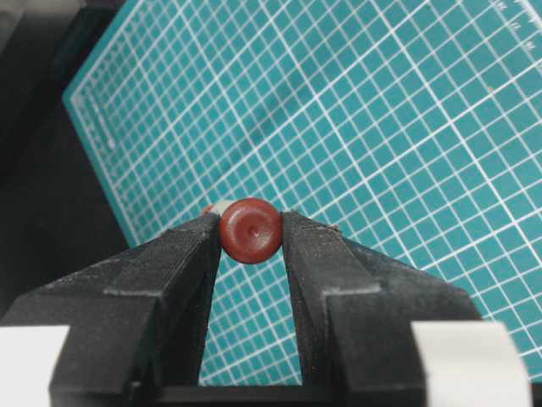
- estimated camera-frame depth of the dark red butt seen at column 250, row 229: 0.150 m.
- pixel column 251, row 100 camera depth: 0.311 m.
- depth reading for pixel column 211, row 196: 0.341 m.
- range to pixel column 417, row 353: 0.065 m.
